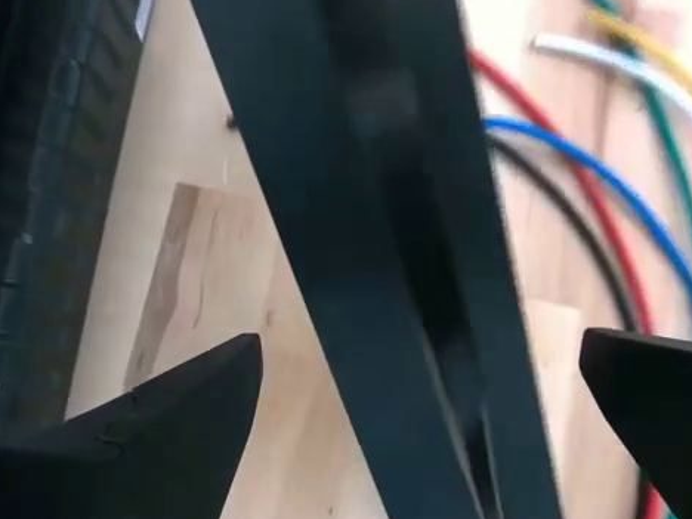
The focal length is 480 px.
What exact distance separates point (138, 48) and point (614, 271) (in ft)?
0.734

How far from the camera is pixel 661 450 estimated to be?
0.267 feet

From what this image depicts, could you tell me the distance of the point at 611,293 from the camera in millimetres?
202

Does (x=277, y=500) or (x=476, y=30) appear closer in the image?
(x=277, y=500)

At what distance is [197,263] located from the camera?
0.191 metres

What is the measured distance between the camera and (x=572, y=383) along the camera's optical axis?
196 millimetres

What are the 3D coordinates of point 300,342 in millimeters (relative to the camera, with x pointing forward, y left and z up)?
(190, 17, -33)

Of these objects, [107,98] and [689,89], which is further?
[689,89]

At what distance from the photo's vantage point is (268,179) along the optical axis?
84mm

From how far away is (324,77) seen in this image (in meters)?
0.076

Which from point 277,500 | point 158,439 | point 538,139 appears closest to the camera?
point 158,439

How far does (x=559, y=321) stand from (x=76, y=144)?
19.7 cm

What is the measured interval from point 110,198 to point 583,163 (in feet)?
0.653

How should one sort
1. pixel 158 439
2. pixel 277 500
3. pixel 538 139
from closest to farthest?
pixel 158 439
pixel 277 500
pixel 538 139

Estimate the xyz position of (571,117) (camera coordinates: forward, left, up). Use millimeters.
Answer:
(213, -104, 66)

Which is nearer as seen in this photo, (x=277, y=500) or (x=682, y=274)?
(x=277, y=500)

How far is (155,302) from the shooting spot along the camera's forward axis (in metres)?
0.188

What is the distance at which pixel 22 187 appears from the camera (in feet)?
0.601

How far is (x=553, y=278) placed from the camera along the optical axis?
7.93 inches

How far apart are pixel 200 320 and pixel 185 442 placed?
0.121 m

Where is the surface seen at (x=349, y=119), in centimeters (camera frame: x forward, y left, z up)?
(7.9, -0.1, 2.3)

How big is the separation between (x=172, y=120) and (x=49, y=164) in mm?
56

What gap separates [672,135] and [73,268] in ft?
0.860
